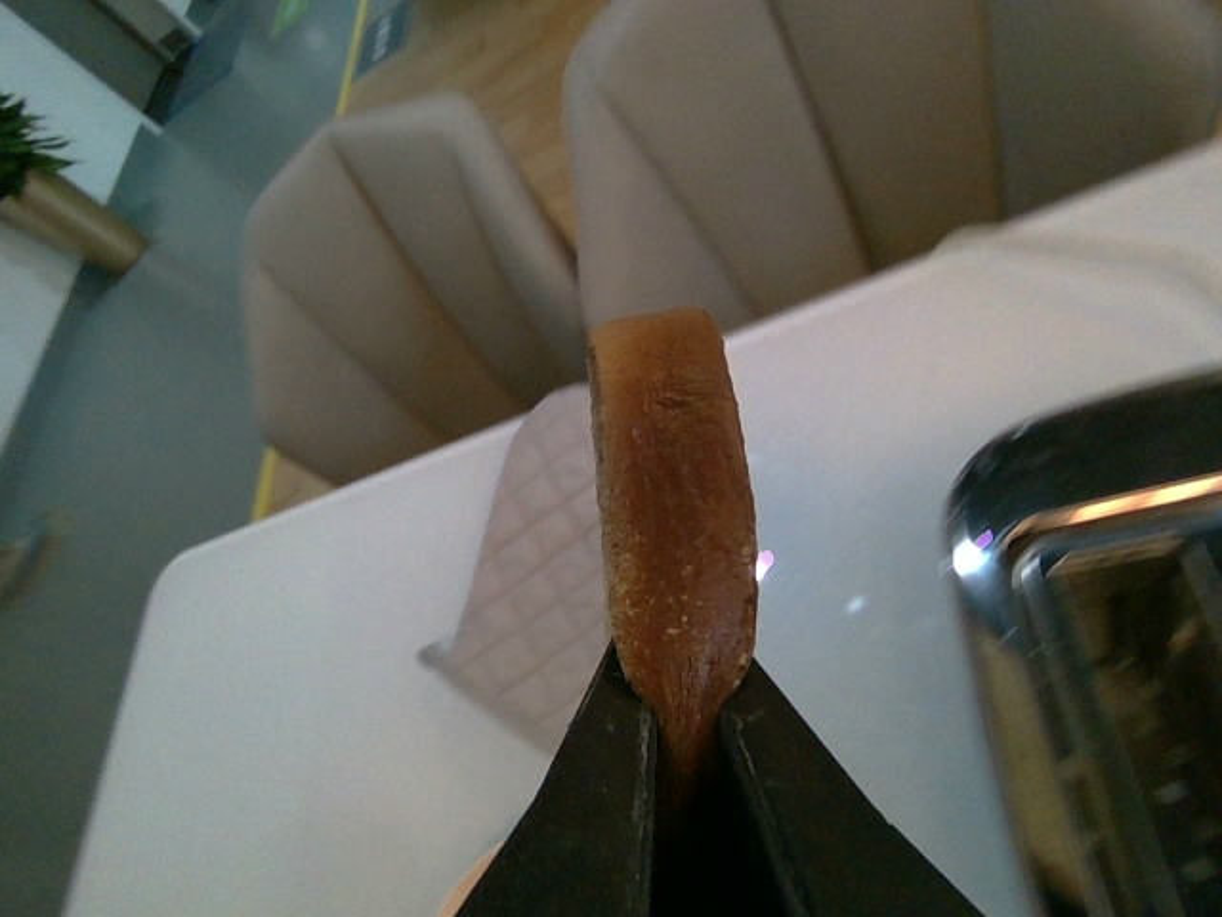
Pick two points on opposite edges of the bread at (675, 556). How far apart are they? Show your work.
Physical size ≈ 1.7 cm
Endpoints: (606, 563), (754, 549)
Size in pixels = sqrt((754 - 606)^2 + (563 - 549)^2) = 149 px
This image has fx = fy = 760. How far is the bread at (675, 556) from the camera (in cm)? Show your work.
Depth = focal length * physical size / size in pixels = 760 * 1.7 / 149 = 8.7 cm
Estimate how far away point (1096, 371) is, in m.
0.45
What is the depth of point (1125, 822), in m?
0.21
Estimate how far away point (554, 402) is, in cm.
62.0
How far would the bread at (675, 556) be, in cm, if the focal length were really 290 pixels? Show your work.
Depth = focal length * physical size / size in pixels = 290 * 1.7 / 149 = 3.3 cm
